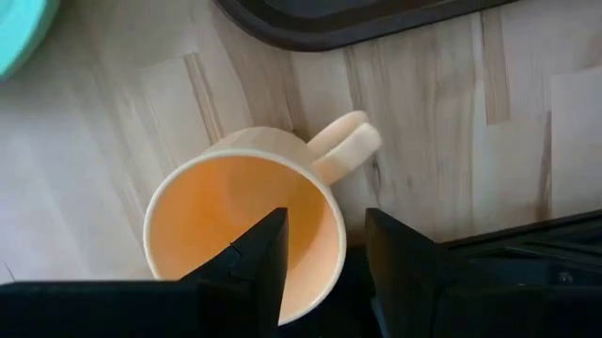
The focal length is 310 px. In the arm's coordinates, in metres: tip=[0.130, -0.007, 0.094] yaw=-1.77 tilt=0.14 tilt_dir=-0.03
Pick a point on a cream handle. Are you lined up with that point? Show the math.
Cream handle: pixel (348, 141)
Going straight down, the gripper lands at: (329, 210)
Offset right in the image ≈ 0.009 m
Offset up in the image ≈ 0.027 m
Image right, in the arm's axes = (cos(yaw), sin(yaw)) = (cos(-1.77), sin(-1.77)) = (-0.198, -0.980)
Image up, in the arm's axes = (-sin(yaw), cos(yaw)) = (0.980, -0.198)
Move = offset right × image right + offset up × image up = 0.009 × (-0.198, -0.980) + 0.027 × (0.980, -0.198) = (0.025, -0.014) m
New position = tip + move = (0.130, -0.007) + (0.025, -0.014) = (0.155, -0.021) m
Length of the move = √(0.025² + (-0.014)²) = 0.029 m
Lined up (within 0.02 m)? 0.029 ≥ 0.02, so no
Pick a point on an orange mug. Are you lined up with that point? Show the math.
Orange mug: pixel (261, 172)
Going straight down, the gripper lands at: (329, 210)
Offset right in the image ≈ -0.041 m
Offset up in the image ≈ -0.002 m
Image right, in the arm's axes = (cos(yaw), sin(yaw)) = (cos(-1.77), sin(-1.77)) = (-0.198, -0.980)
Image up, in the arm's axes = (-sin(yaw), cos(yaw)) = (0.980, -0.198)
Move = offset right × image right + offset up × image up = -0.041 × (-0.198, -0.980) + (-0.002) × (0.980, -0.198) = (0.006, 0.041) m
New position = tip + move = (0.130, -0.007) + (0.006, 0.041) = (0.136, 0.034) m
Length of the move = √(0.006² + 0.041²) = 0.041 m
Lined up (within 0.02 m)? 0.041 ≥ 0.02, so no
